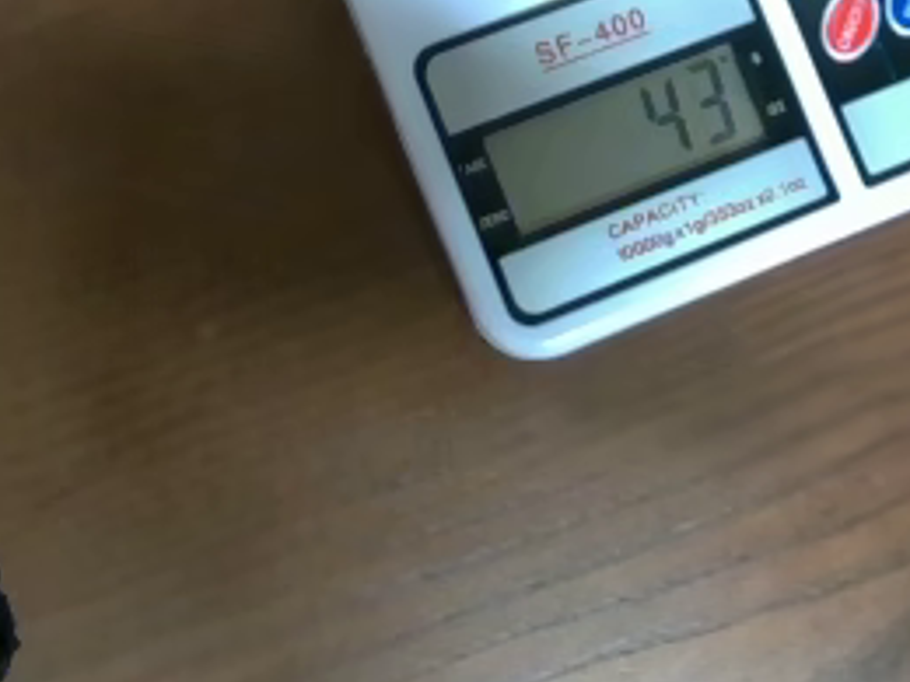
Does the display fall inside the left half of the frame?
no
With pixel x increasing to the right, is the display's x-coordinate minus the image centre's x negative or positive?
positive
Sliding the camera sideways to centre the scale at <754, 1>, which way should it move, left or right?
right
